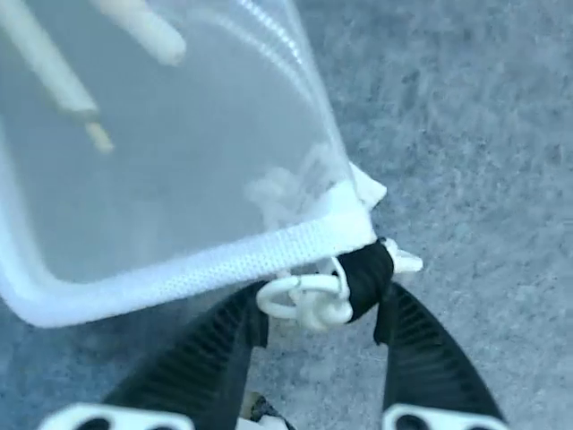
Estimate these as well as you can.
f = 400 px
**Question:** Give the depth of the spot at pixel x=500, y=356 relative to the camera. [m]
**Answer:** Its depth is about 0.20 metres.

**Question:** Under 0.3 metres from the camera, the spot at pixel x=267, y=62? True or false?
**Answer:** true

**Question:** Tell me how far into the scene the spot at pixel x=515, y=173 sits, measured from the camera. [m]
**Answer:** 0.18 metres from the camera.

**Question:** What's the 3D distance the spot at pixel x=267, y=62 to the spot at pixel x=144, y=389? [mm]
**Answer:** Close to 126 millimetres.

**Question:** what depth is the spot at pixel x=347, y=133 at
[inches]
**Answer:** Roughly 7 inches.

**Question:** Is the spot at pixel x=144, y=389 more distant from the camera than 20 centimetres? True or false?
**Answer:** false

